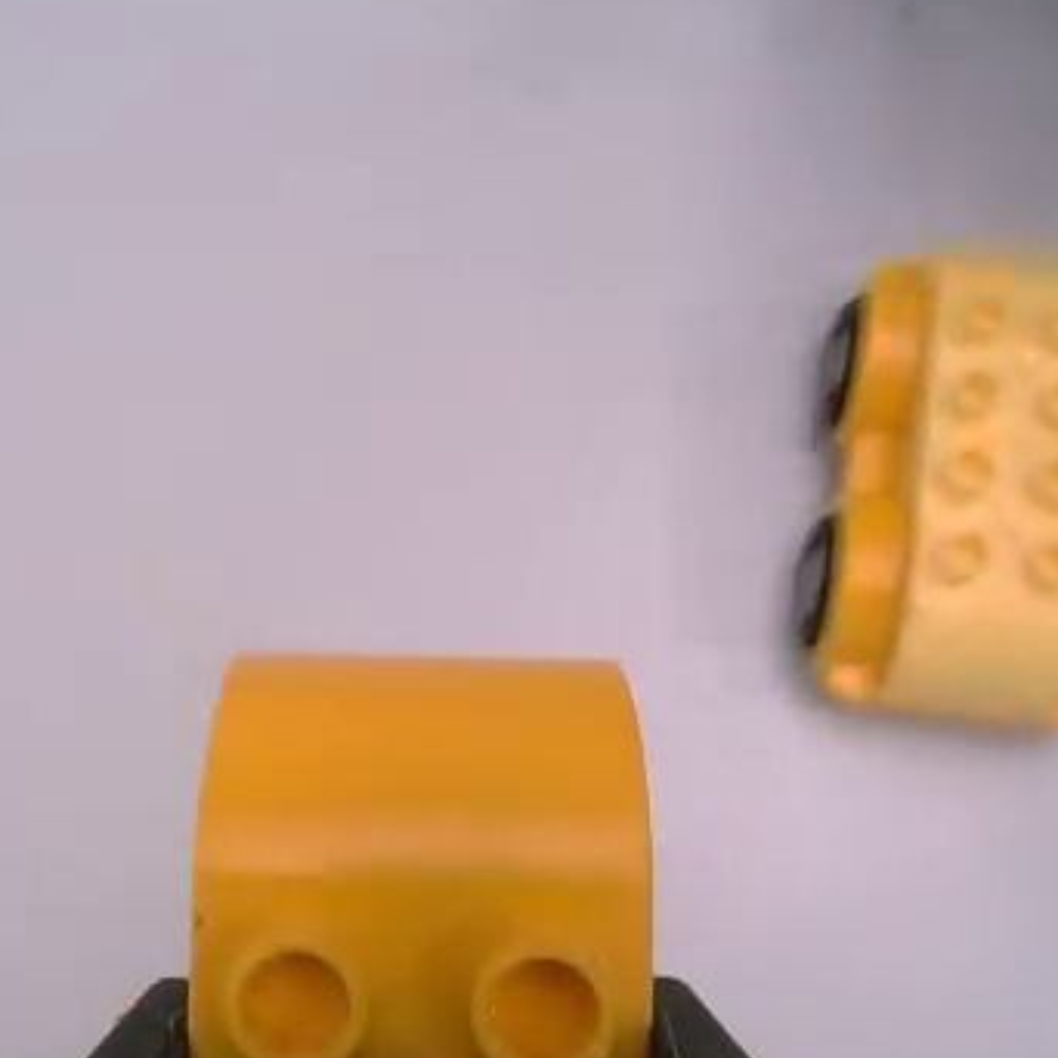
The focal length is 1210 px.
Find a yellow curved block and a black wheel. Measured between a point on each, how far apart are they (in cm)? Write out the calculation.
Yellow curved block: at (422, 870), depth ~ 8.3 cm
Black wheel: at (821, 546), depth ~ 24.4 cm
Offset across the image ~ 8.9 cm
Depth offset = 24.4 - 8.3 = 16.1 cm
Distance = sqrt(offset across the image**2 + depth offset**2) = sqrt(8.9**2 + 16.1**2) = 18.4 cm
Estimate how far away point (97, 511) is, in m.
0.29
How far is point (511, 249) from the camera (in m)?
0.29
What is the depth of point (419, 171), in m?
0.29
